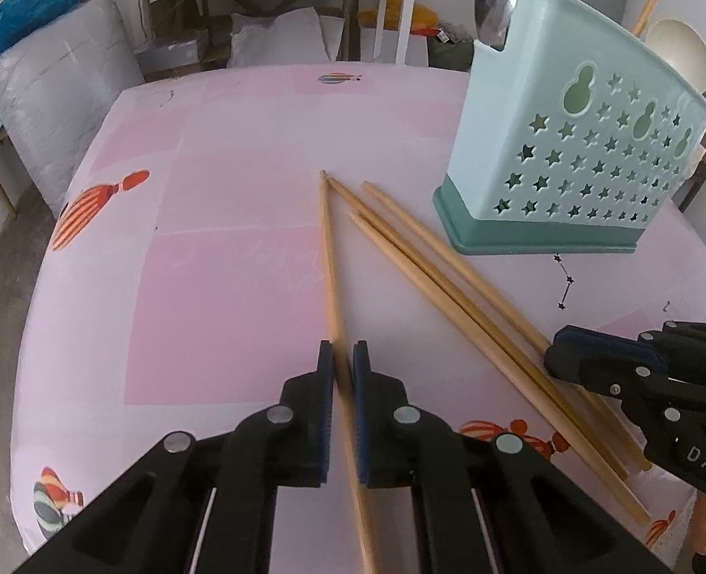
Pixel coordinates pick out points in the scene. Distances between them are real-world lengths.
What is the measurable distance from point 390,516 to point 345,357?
2.59 inches

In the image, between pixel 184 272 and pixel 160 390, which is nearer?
pixel 160 390

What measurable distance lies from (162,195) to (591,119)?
0.247 metres

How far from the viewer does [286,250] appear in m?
0.166

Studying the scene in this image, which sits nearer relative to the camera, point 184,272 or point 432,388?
point 432,388

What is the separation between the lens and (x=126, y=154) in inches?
8.50

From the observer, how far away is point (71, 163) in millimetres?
580

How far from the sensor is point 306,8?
3.456 feet

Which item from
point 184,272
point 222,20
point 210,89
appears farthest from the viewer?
point 222,20

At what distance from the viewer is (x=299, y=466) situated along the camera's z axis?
0.216ft

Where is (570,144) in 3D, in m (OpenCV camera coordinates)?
(0.102, -0.065, 0.120)

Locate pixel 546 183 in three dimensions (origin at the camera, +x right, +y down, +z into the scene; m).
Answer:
(0.098, -0.051, 0.141)

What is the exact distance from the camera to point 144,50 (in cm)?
79.6

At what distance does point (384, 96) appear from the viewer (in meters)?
0.306

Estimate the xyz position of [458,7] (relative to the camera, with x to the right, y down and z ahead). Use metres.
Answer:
(0.709, -1.799, 1.502)

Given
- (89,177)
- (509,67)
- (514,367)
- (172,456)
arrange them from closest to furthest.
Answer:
1. (172,456)
2. (509,67)
3. (514,367)
4. (89,177)

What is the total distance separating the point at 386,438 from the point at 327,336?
70 millimetres

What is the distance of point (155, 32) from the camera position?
1.073 m

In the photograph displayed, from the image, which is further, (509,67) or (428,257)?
(428,257)

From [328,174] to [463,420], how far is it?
166 mm

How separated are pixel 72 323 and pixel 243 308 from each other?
0.098 metres

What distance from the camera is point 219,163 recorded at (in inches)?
8.23

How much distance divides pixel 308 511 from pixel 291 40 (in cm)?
152.4
